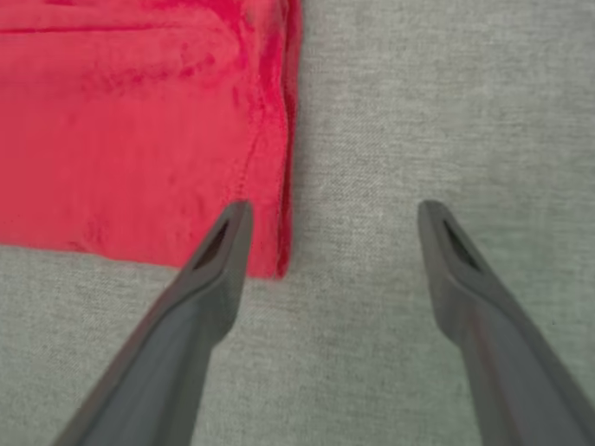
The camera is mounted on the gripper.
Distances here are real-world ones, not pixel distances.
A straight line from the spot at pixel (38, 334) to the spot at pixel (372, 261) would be 0.13 metres long.
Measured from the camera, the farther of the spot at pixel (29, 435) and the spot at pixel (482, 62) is the spot at pixel (29, 435).
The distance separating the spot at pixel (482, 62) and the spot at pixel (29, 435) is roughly 0.22 metres.
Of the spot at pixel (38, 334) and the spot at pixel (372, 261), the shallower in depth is the spot at pixel (372, 261).
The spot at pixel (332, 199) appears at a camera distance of 0.14 metres.
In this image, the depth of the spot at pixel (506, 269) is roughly 0.12 metres.
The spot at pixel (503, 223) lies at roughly 0.12 metres from the camera.
